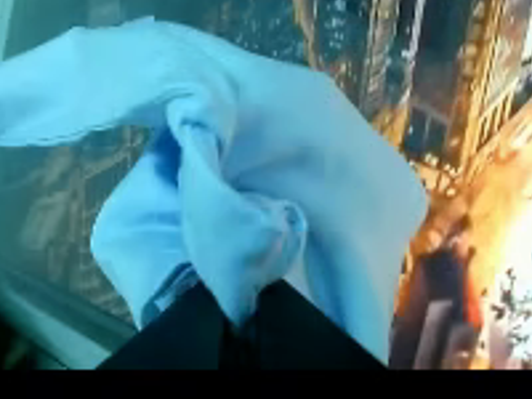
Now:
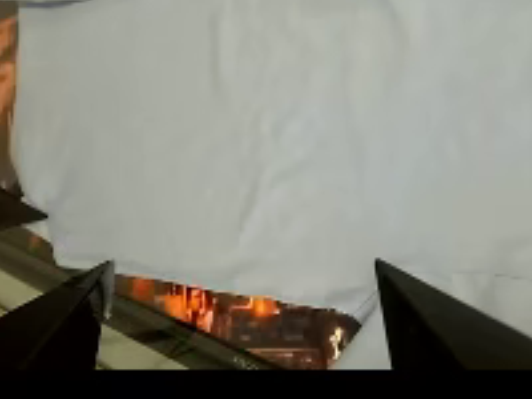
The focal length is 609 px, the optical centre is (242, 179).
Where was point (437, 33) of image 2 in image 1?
out of view
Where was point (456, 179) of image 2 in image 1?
out of view
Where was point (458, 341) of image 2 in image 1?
on the gripper
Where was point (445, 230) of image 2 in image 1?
out of view
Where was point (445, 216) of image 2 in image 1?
out of view
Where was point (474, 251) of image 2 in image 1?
out of view
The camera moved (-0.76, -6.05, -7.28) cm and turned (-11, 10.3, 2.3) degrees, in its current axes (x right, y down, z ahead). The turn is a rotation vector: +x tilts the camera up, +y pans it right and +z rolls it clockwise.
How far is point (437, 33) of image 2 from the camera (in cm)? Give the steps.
Same point in image 1: out of view, so can't triangulate
Estimated depth ≈ 40.8 cm
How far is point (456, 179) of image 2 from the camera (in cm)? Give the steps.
Same point in image 1: out of view, so can't triangulate
Estimated depth ≈ 39.9 cm
